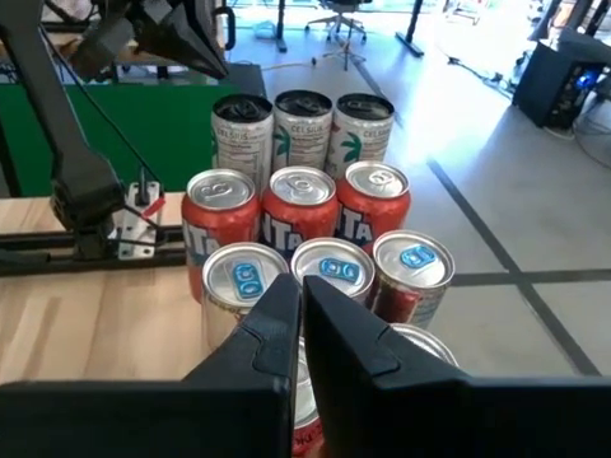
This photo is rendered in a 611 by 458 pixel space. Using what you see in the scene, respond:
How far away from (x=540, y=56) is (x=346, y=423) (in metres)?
3.712

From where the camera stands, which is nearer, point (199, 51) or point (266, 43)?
point (199, 51)

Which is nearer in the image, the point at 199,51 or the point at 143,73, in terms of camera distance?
the point at 199,51

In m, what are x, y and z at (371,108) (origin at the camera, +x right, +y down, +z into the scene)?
(0.060, -0.112, 0.390)

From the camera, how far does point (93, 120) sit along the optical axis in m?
1.377

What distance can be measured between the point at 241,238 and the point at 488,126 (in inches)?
125.66

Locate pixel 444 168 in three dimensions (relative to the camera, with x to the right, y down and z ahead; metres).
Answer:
(0.843, -0.370, 2.599)

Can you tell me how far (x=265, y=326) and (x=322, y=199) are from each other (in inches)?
10.34

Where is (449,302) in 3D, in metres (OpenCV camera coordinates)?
(0.578, 0.295, 1.727)

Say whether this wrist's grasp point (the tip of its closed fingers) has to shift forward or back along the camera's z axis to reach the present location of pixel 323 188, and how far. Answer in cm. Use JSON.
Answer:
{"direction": "forward", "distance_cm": 23.4}

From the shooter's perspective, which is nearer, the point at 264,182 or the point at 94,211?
the point at 264,182

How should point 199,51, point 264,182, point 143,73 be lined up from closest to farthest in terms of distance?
point 199,51
point 264,182
point 143,73

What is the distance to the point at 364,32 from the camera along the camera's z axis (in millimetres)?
4406

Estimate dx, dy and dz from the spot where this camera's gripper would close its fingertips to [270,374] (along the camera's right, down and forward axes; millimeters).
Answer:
(-6, 4, -51)

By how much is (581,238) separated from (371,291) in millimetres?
2328

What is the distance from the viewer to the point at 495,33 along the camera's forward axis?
14.283ft

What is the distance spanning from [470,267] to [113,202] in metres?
1.703

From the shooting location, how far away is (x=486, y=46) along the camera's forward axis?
4.160 m

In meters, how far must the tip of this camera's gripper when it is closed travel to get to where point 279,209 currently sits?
0.220

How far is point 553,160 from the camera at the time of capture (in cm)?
279.5

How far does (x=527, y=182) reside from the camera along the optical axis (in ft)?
8.369

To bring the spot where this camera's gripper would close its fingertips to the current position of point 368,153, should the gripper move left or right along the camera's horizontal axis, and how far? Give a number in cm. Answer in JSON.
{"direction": "right", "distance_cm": 5.7}

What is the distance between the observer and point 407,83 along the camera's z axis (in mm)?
3670

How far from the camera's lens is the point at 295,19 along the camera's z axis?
174.42 inches

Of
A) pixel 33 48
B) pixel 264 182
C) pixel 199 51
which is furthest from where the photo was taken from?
pixel 33 48

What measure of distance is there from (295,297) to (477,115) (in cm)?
353.7

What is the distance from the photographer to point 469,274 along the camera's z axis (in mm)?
1871
